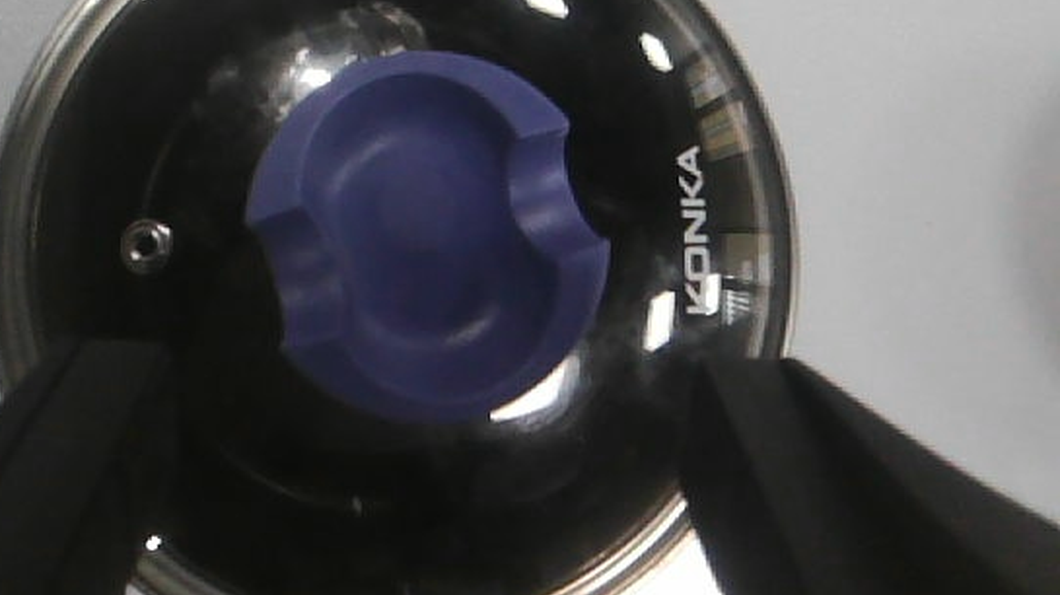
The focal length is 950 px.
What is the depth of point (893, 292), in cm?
31.0
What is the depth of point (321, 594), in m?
0.195
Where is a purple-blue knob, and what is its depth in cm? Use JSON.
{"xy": [434, 255], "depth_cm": 16.1}
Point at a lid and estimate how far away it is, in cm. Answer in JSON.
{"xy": [500, 566], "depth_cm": 19.7}
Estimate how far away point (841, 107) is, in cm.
31.5
